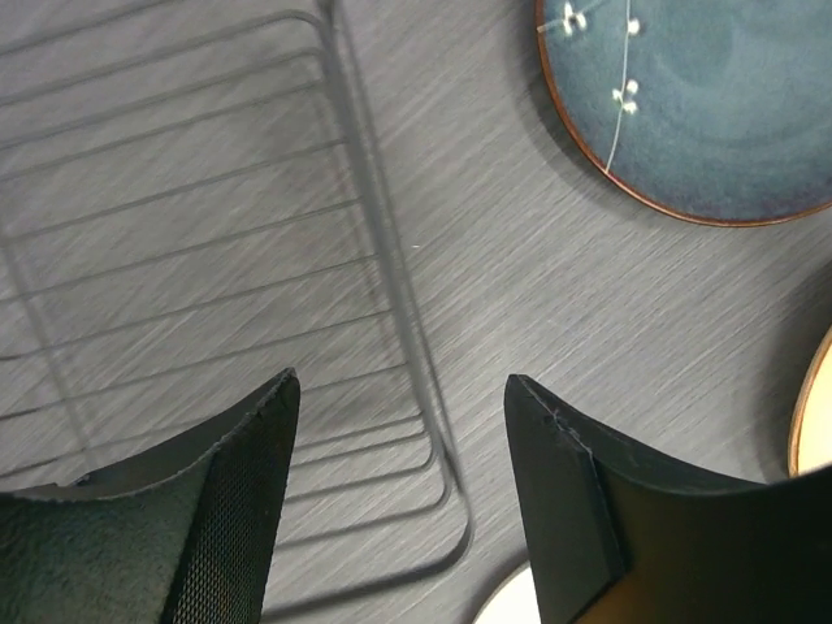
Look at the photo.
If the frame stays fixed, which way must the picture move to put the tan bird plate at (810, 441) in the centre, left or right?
left
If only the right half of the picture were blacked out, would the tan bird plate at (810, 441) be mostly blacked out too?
yes
